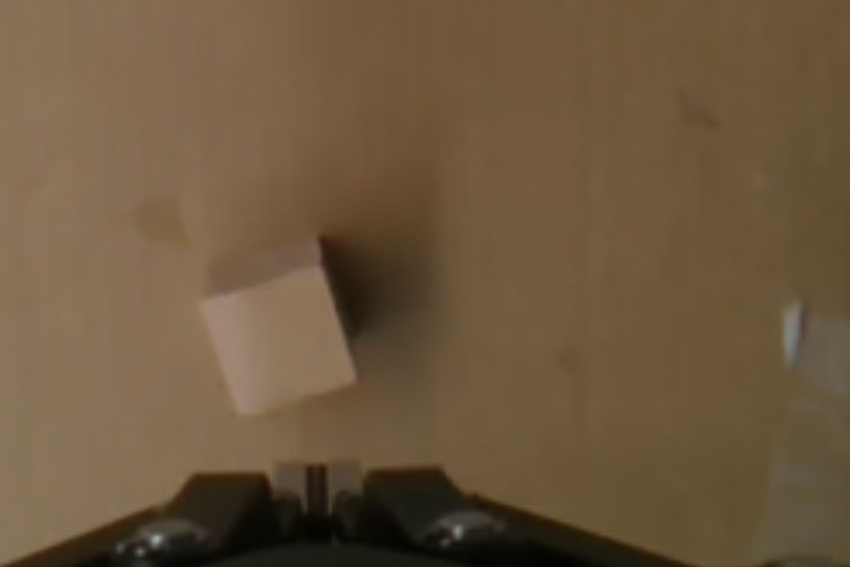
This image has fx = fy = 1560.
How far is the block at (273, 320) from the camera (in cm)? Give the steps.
Real span: about 3.7 cm
Opposite edges: (254, 252), (296, 398)
Apparent span = sqrt((296 - 254)^2 + (398 - 252)^2) = 152 px
Distance = focal length * real span / apparent span = 1560 * 3.7 / 152 = 38.0 cm
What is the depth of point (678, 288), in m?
0.399
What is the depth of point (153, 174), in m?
0.387
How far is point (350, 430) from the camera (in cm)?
40.0
